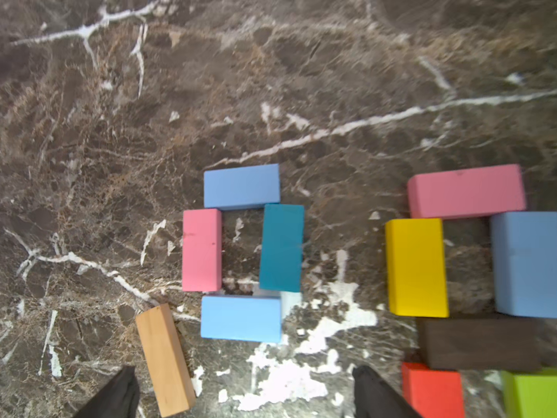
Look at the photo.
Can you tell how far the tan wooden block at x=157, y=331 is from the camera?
I'd say 205 millimetres.
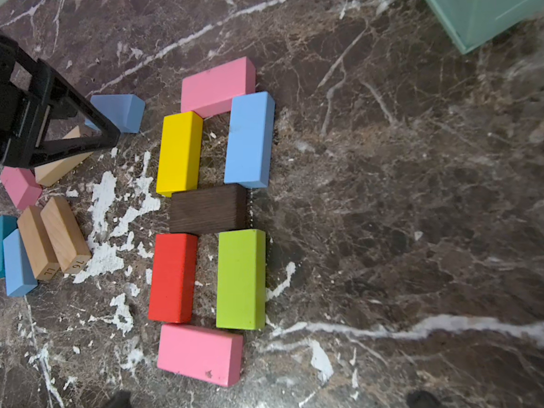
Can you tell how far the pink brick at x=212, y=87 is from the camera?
I'd say 241 millimetres.
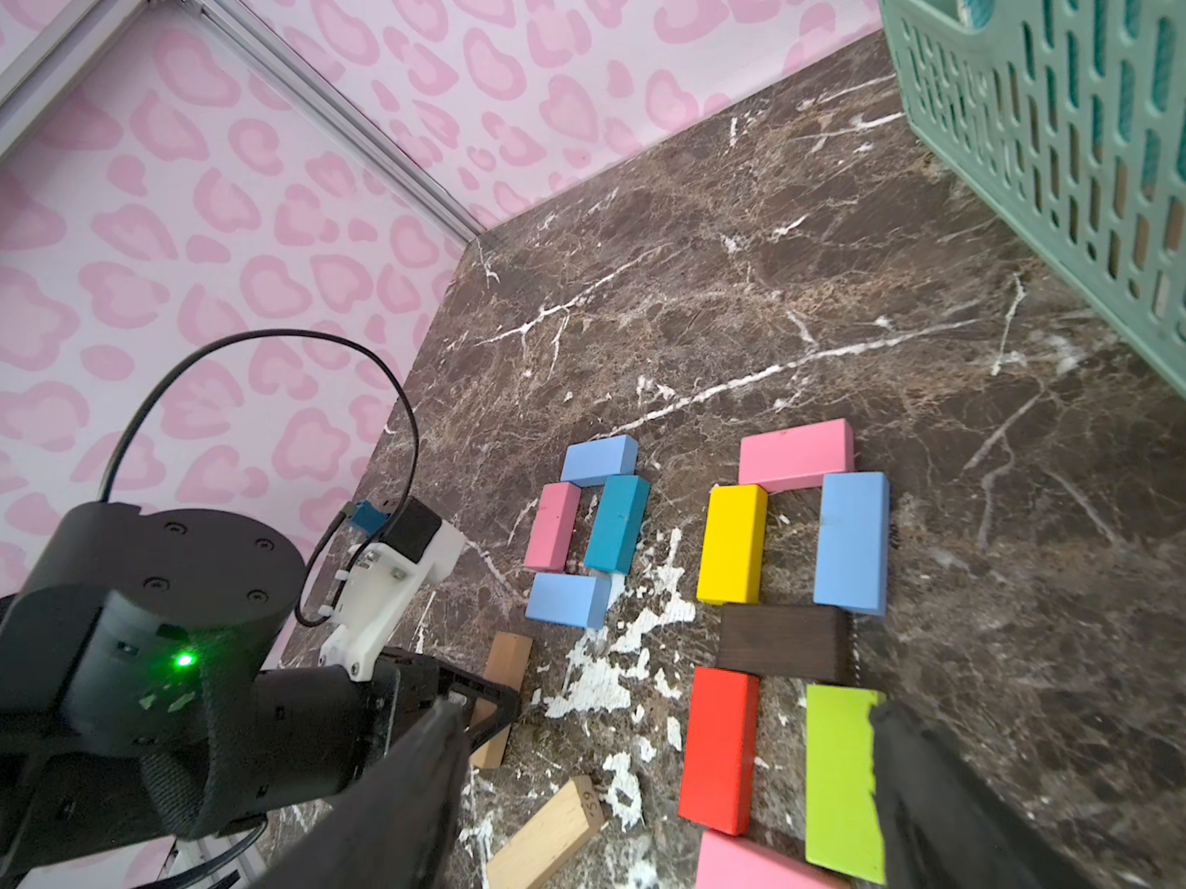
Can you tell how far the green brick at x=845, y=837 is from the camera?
I'd say 191 millimetres.
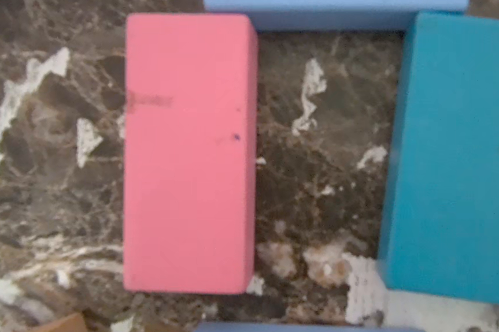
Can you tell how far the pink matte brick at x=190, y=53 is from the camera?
I'd say 89 millimetres.
